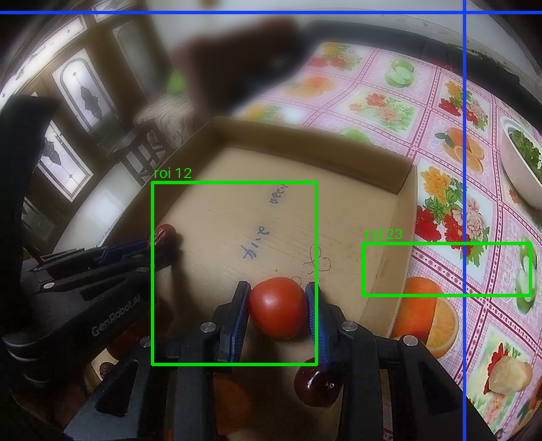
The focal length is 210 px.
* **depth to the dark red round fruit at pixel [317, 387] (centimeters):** 8.1
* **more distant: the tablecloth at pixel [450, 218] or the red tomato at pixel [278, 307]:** tablecloth
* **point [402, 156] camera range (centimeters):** 12.8
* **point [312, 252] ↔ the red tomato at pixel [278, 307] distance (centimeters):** 5.4
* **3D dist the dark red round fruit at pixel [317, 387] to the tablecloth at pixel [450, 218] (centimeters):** 17.0
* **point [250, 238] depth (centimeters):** 15.4
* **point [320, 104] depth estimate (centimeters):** 23.8
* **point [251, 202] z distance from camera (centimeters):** 17.1
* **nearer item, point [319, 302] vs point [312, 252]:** point [319, 302]
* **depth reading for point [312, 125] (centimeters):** 21.8
